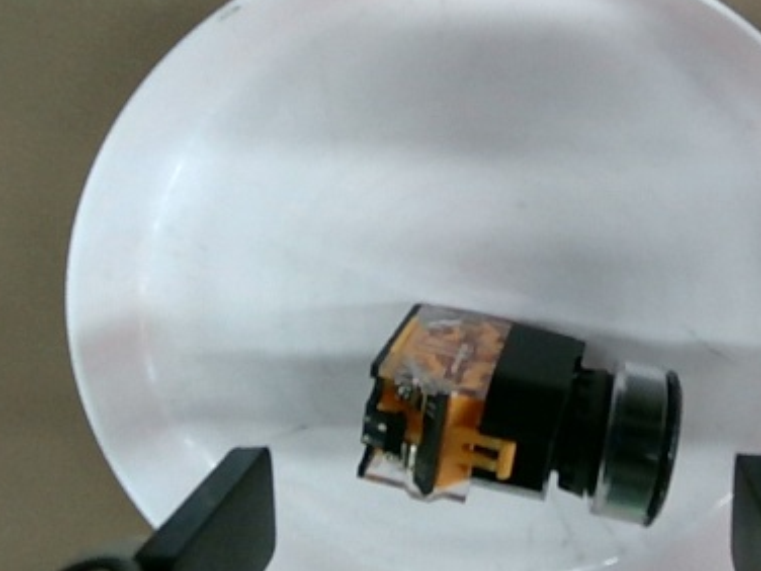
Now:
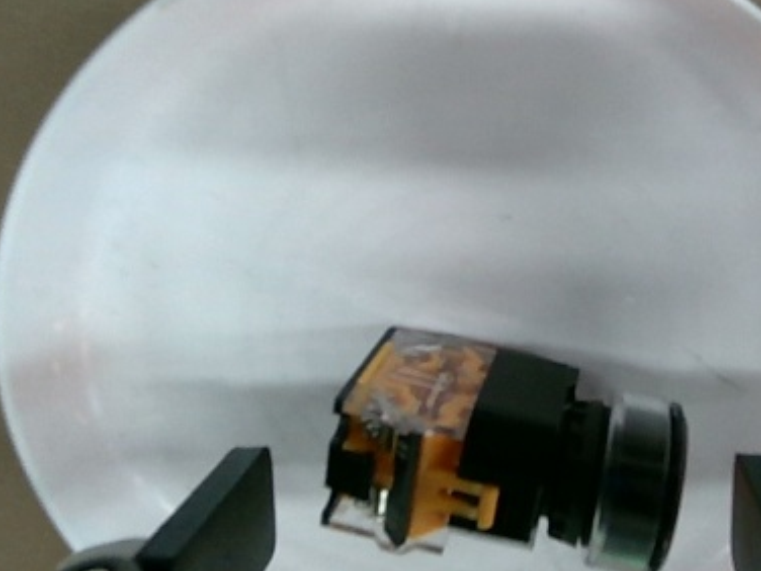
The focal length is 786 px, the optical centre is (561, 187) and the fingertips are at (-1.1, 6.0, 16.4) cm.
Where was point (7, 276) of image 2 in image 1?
[78, 259]
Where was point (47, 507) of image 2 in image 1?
[110, 461]
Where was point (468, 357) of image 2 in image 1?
[486, 330]
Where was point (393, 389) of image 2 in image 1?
[421, 357]
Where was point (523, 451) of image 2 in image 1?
[536, 411]
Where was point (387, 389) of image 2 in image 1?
[416, 357]
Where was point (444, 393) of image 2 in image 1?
[466, 361]
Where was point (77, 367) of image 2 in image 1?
[136, 339]
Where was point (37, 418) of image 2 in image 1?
[102, 384]
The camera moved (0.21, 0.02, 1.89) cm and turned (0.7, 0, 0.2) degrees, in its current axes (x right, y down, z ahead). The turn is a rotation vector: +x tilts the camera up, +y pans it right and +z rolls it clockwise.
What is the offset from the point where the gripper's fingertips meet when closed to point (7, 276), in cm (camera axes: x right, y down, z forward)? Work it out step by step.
Same point in image 1: (78, 259)
Lens distortion: small
Corrected for the turn = (78, 259) rotated by (-0.7, 0, -0.2) degrees = (78, 270)
Shift in x = 78 − 7 = 71 px
Pixels from centre = 78 − 561 = -483 px
Depth = (focal length × move right − pixels from centre × move ahead) / shift = (786 × 0.21 − (-483) × 1.89) / 71 = (165.06 − (-912.87)) / 71 = 1077.93 / 71 = 15.2 cm
Right of the camera ≈ -10.9 cm
Down from the camera ≈ 1.7 cm
From the fingertips = (right, down, depth) − fingertips = (-10.9, 1.7, 15.2) − (-1.1, 6.0, 16.4) = (-9.8, -4.3, -1.2) cm
If I closed now, would that point be between the fingertips? no
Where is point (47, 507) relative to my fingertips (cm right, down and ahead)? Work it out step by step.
Same point in image 1: (110, 461)
Lens distortion: small
Corrected for the turn = (110, 461) rotated by (-0.7, 0, -0.2) degrees = (109, 473)
Shift in x = 109 − 47 = 62 px
Pixels from centre = 109 − 561 = -452 px
Depth = (focal length × move right − pixels from centre × move ahead) / shift = (786 × 0.21 − (-452) × 1.89) / 62 = (165.06 − (-854.28)) / 62 = 1019.34 / 62 = 16.4 cm
Right of the camera = (x − centre x) × depth / focal length = (47 − 561) × 16.4 / 786 = -10.7 cm
Down from the camera = (y − centre y) × depth / focal length = (507 − 187) × 16.4 / 786 = 6.7 cm
From the fingertips = (right, down, depth) − fingertips = (-10.7, 6.7, 16.4) − (-1.1, 6.0, 16.4) = (-9.6, 0.7, 0.0) cm
If I closed now, would that point be between the fingertips? no
